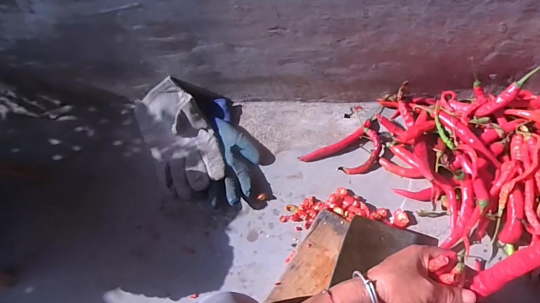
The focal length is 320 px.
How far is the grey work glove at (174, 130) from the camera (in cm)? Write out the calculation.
Edge pixels: (180, 81), (180, 198)
Real size: about 21.5 cm
Apparent size = 198 - 81 = 117 px
Depth = focal length * real size / apparent size = 320 * 21.5 / 117 = 58.8 cm
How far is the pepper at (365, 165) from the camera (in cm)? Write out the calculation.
Edge pixels: (374, 130), (347, 174)
Real size: about 9.2 cm
Apparent size = sqrt((374 - 347)^2 + (174 - 130)^2) = 52 px
Depth = focal length * real size / apparent size = 320 * 9.2 / 52 = 56.6 cm
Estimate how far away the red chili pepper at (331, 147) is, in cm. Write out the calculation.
Edge pixels: (300, 160), (371, 121)
Real size: about 14.7 cm
Apparent size = sqrt((371 - 300)^2 + (160 - 121)^2) = 81 px
Depth = focal length * real size / apparent size = 320 * 14.7 / 81 = 58.1 cm
